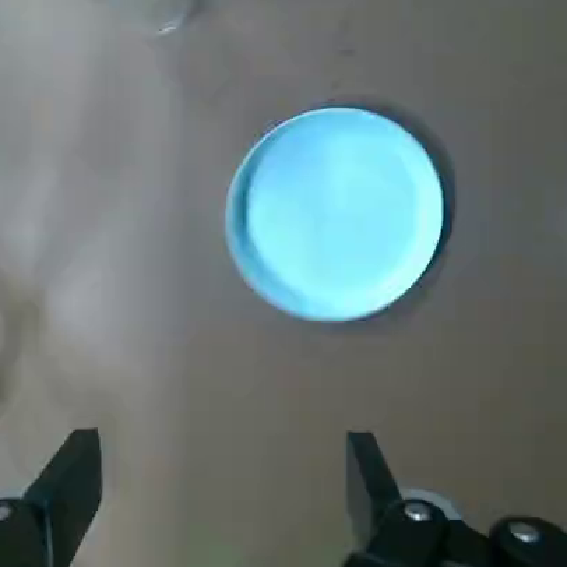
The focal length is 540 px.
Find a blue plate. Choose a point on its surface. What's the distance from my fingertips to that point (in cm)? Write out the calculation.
Where the fingertips would meet: at (226, 446), depth ~ 15.6 cm
Blue plate: at (335, 199), depth ~ 48.0 cm
Forward = object depth - fingertip depth = 48.0 - 15.6 = 32.4 cm
Right of the fingertips ~ 7.9 cm
Down from the fingertips ~ -10.6 cm
Distance = sqrt(forward**2 + right**2 + down**2) = sqrt(32.4**2 + 7.9**2 + (-10.6)**2) = 35.0 cm
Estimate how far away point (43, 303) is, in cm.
51.2
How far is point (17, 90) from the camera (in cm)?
46.1
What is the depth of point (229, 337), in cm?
51.7
